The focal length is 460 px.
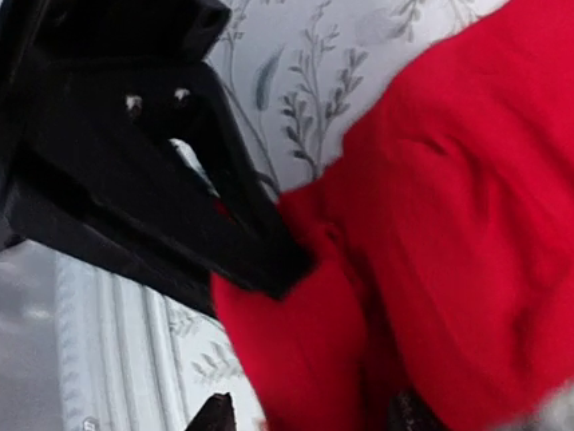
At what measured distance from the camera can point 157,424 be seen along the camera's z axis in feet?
0.555

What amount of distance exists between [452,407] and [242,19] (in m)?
0.185

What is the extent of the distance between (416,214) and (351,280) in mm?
24

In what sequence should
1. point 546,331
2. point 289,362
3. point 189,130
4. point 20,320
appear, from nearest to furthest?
point 546,331 < point 289,362 < point 189,130 < point 20,320

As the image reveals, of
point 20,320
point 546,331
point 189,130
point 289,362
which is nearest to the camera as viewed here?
point 546,331

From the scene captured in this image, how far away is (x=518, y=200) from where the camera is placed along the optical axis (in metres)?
0.088

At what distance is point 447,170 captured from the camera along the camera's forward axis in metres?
0.098

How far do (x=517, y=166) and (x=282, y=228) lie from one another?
6.2 centimetres

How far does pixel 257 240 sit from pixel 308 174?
3.9 cm

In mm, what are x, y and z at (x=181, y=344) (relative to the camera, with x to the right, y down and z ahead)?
(-41, 51, 170)

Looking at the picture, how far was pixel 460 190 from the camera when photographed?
0.095 meters

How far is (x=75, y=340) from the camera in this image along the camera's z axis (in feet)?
0.804

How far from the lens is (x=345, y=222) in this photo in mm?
120

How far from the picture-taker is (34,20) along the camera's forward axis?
0.296 feet

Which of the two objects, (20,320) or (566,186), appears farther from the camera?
(20,320)

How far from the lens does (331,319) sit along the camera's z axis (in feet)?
0.345

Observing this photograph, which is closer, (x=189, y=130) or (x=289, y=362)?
(x=289, y=362)

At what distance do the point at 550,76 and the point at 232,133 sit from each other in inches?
3.48

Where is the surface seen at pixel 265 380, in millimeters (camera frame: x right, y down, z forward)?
(-5, 39, 103)

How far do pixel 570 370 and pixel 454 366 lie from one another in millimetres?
25

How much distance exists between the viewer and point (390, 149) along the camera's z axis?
0.367 feet

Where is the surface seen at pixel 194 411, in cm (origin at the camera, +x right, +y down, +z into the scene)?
(-3.4, 7.2, 15.5)

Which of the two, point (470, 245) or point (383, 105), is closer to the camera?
point (470, 245)
